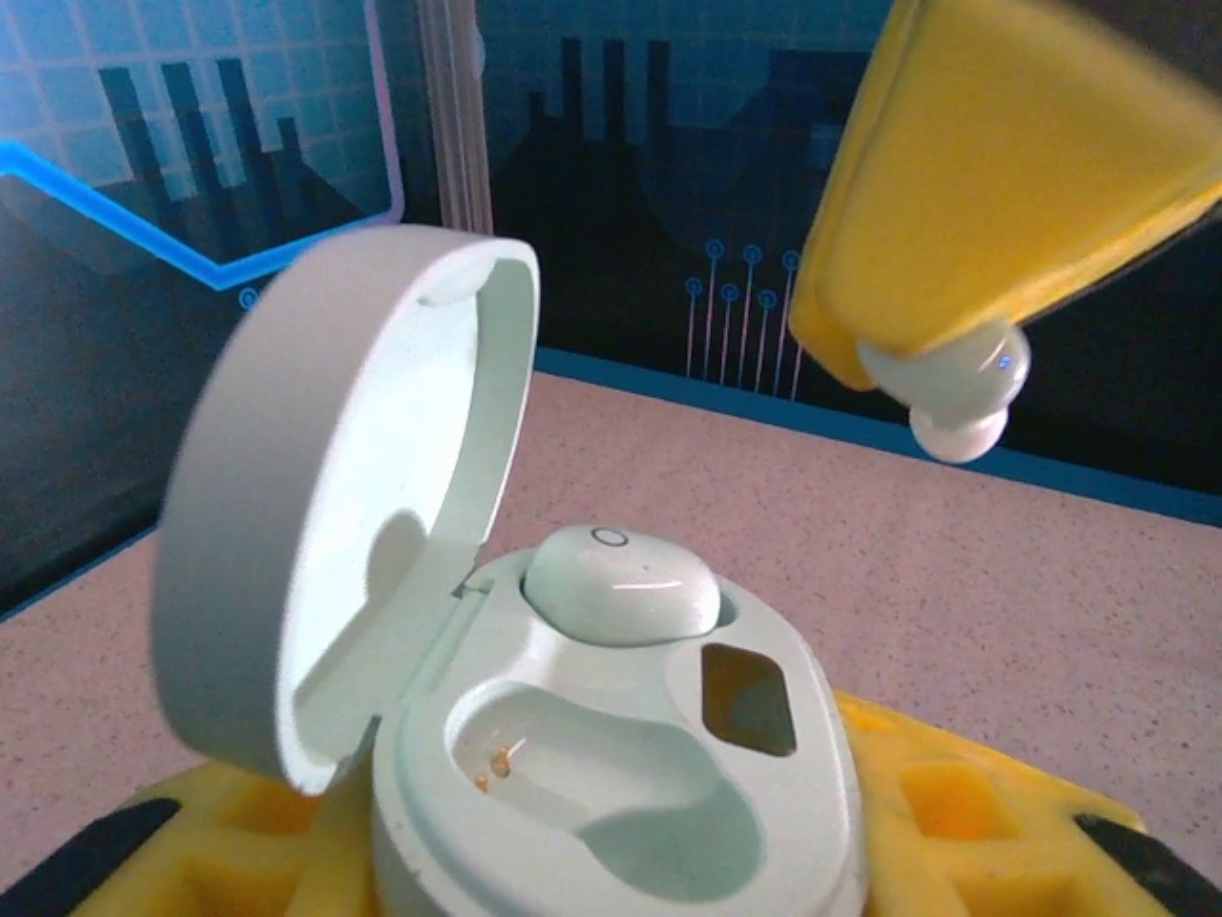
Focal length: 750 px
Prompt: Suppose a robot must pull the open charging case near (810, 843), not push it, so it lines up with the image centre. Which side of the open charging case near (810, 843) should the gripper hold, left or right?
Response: left

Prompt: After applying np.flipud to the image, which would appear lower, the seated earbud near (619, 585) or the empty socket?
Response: the seated earbud

